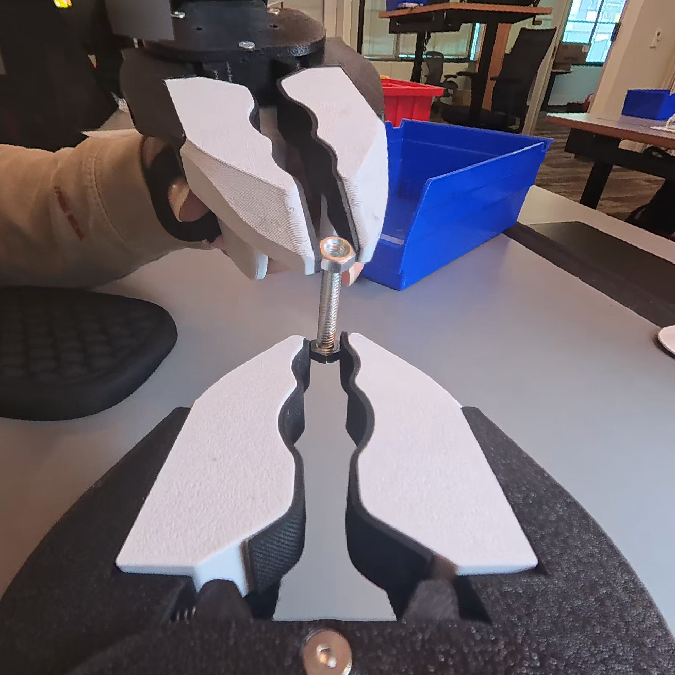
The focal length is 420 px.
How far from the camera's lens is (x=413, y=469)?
0.078 meters

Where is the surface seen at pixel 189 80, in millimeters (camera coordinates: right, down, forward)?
(-52, -88, 150)

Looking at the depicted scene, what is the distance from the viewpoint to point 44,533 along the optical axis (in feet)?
0.596

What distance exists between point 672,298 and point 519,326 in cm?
17.8

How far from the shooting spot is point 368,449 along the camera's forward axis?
0.083 m

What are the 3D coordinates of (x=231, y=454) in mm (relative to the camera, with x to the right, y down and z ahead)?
(-21, 24, 81)

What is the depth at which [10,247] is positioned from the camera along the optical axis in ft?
0.971

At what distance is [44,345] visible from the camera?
269 millimetres

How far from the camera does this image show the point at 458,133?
572 millimetres

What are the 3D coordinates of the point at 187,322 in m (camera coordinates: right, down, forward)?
(-0.122, -0.010, 0.336)

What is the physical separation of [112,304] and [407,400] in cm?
29.1

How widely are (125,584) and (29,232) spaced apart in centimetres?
31.2

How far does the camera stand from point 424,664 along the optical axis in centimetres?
4.6

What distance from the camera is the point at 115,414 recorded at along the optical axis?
0.809 ft

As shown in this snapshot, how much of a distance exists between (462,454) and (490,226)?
466 mm

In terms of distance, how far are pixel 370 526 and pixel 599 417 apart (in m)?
0.253

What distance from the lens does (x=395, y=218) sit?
56.6 cm
